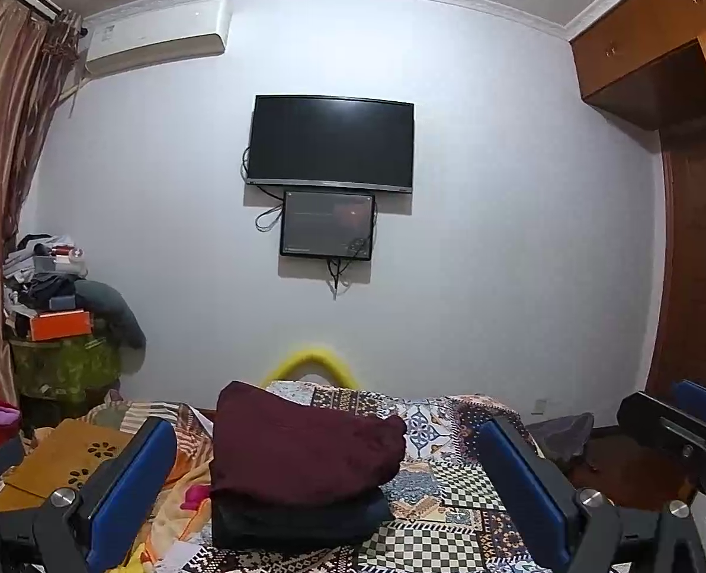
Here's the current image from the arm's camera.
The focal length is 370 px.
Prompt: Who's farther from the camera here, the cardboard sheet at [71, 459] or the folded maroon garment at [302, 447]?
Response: The cardboard sheet

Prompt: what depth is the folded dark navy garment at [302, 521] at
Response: 39cm

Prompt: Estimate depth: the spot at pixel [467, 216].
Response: 165cm

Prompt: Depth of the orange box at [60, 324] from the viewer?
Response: 106cm

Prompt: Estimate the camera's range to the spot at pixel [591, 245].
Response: 171cm

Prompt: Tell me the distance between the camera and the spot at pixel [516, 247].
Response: 168cm

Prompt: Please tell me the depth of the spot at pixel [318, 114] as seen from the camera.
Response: 150cm

